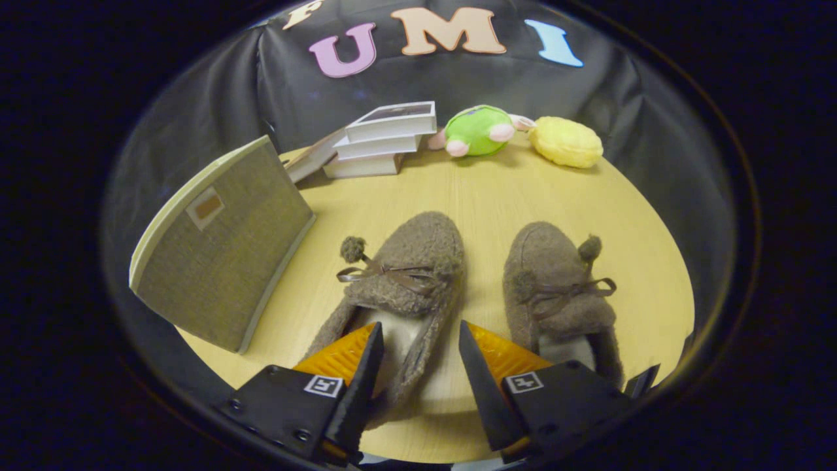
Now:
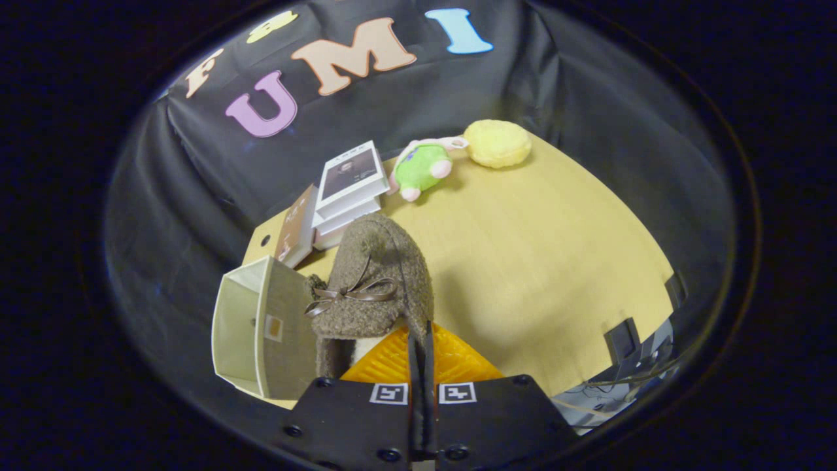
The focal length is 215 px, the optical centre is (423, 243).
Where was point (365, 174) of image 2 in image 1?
[415, 113]
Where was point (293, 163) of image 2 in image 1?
[347, 107]
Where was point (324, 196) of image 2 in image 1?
[362, 121]
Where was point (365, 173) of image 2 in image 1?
[415, 112]
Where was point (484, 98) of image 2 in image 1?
[562, 106]
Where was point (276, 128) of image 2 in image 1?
[347, 72]
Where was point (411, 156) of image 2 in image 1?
[472, 113]
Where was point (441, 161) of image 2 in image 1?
[505, 125]
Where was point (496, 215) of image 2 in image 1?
[547, 199]
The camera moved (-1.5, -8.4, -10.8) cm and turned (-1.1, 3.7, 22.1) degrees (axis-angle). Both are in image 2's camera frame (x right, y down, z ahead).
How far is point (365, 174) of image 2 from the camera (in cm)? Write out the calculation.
Match in image 1: (415, 113)
Lens distortion: too large to triangulate
Depth ≈ 43.4 cm
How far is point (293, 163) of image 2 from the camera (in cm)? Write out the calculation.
Match in image 1: (347, 107)
Lens distortion: too large to triangulate
Depth ≈ 73.0 cm
